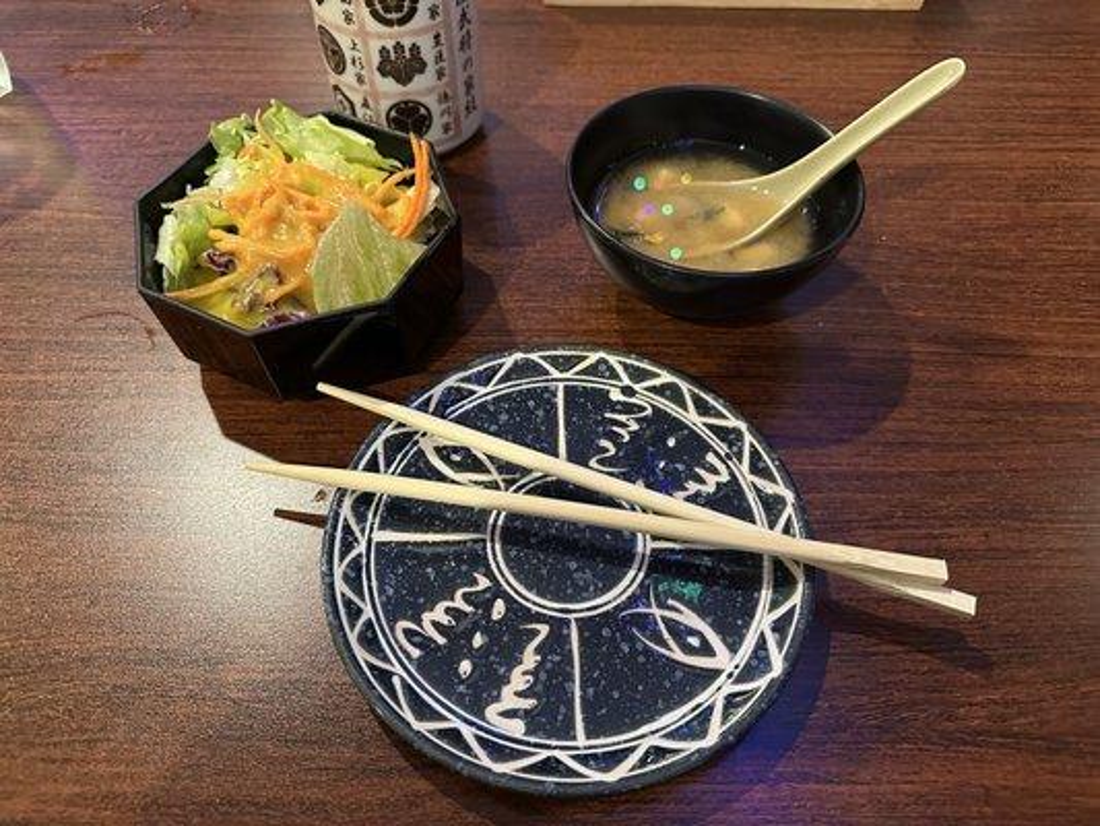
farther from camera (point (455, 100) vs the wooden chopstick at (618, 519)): point (455, 100)
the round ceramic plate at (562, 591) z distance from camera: 444 millimeters
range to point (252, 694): 440 millimeters
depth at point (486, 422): 483 millimeters
